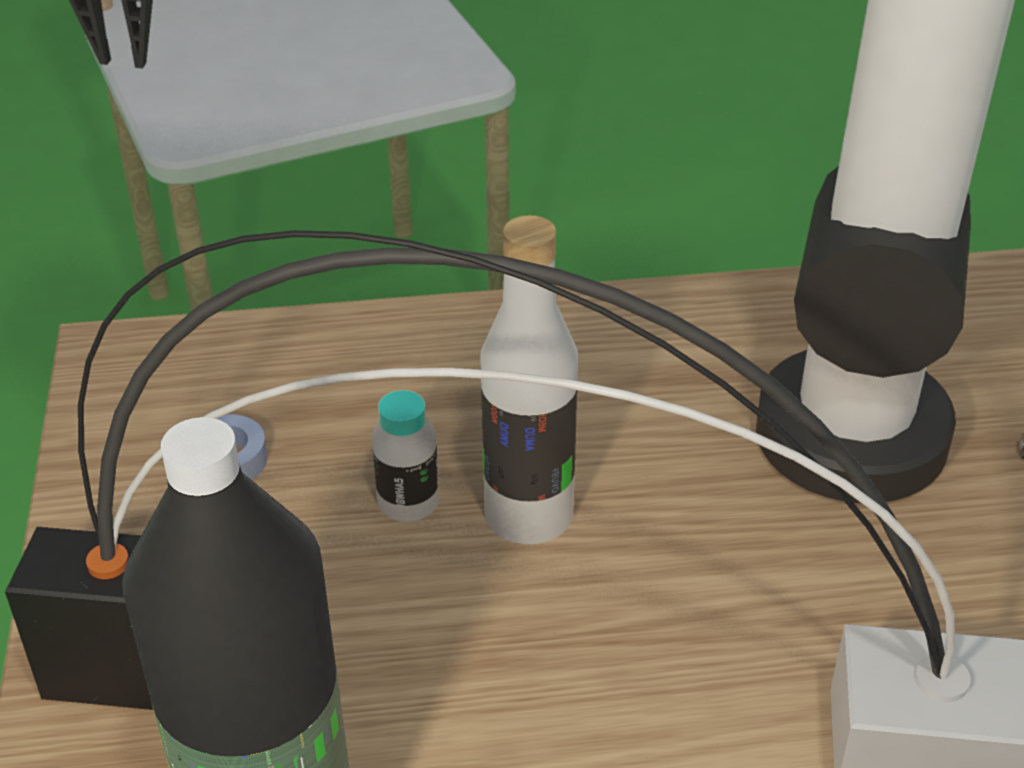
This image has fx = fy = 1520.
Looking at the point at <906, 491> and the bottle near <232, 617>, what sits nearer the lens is the bottle near <232, 617>.
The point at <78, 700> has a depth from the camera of 35.6 inches.
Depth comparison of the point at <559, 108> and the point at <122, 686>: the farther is the point at <559, 108>.
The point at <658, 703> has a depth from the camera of 35.6 inches.
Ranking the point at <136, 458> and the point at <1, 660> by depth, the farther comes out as the point at <1, 660>.
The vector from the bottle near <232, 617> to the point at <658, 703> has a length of 13.6 inches.
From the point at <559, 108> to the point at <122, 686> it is 73.4 inches.
